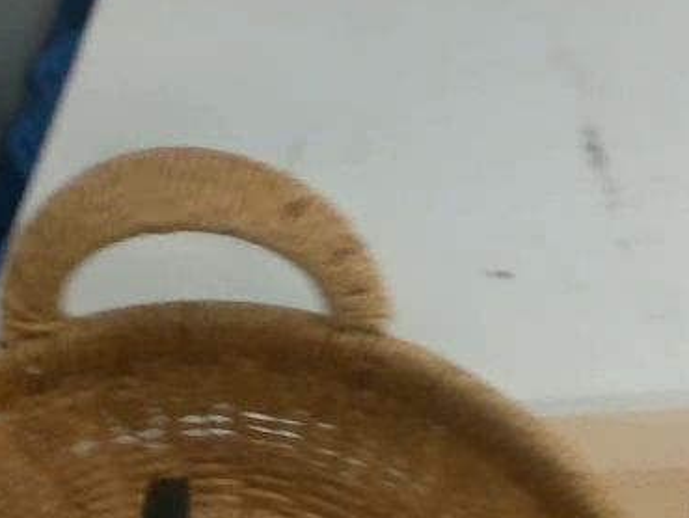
pixel (142,205) camera depth (millimeters) = 286
true distance pixel (593,69) to pixel (248,45) (millimeters) = 141
nearer to lens (pixel (56,243) / pixel (593,69)) = pixel (56,243)
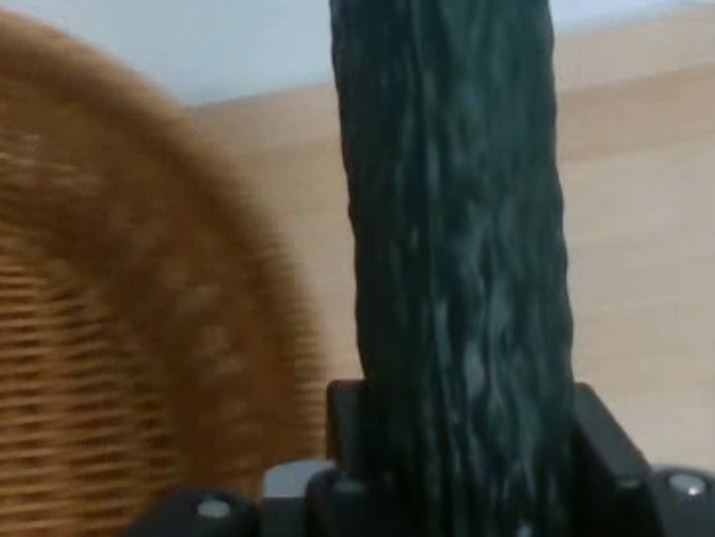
pixel (319,197) camera depth (millimeters) = 373
true distance pixel (537,103) to pixel (127,201) (millimeters) = 205
nearer to lens (pixel (127,201) / pixel (537,103)) = pixel (537,103)
